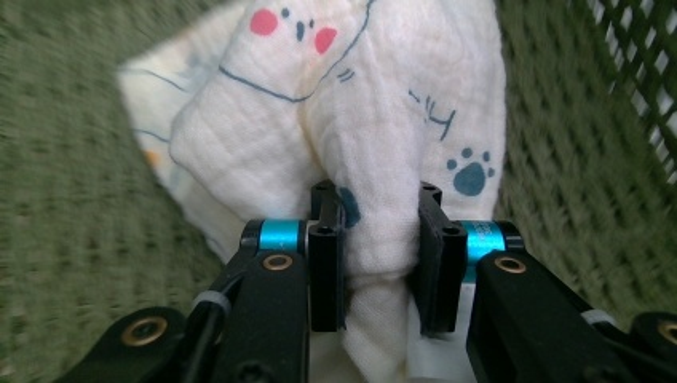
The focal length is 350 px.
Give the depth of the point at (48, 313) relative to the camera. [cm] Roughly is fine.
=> 12cm
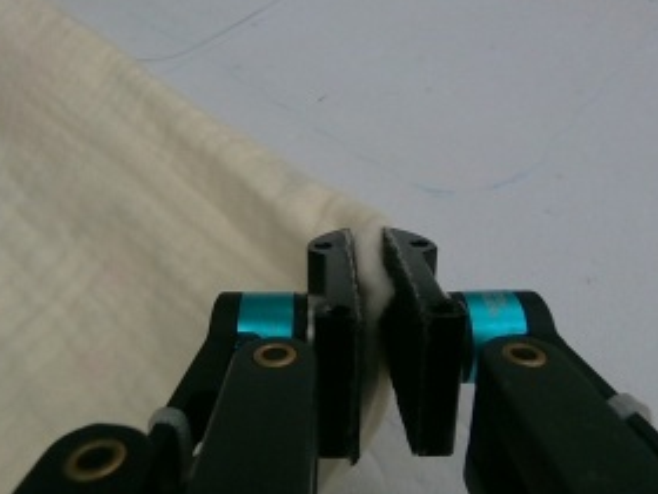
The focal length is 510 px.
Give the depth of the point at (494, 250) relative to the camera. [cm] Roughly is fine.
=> 15cm
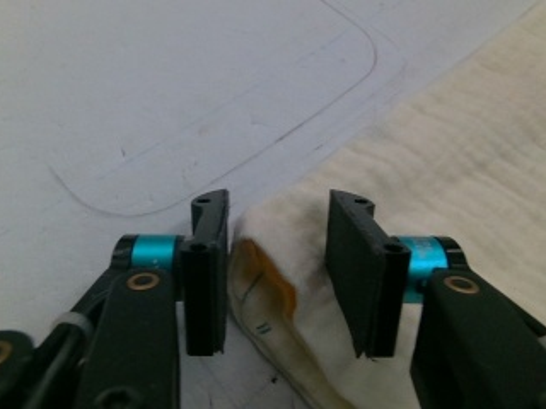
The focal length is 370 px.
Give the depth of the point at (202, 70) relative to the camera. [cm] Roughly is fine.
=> 15cm
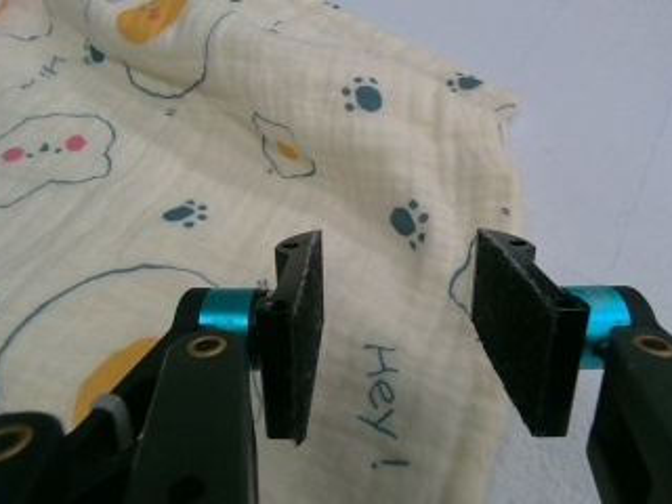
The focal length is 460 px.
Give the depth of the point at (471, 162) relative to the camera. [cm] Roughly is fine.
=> 18cm
